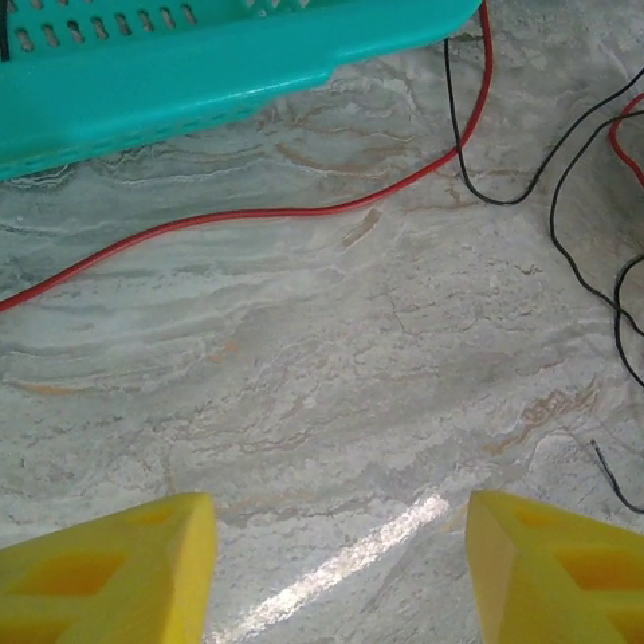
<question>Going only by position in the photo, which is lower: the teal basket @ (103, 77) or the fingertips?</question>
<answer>the fingertips</answer>
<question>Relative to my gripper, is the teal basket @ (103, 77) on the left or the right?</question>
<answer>left</answer>
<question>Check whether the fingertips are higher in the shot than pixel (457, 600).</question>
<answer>yes</answer>
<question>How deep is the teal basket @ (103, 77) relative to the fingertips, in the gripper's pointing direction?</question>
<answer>about 0.037m</answer>
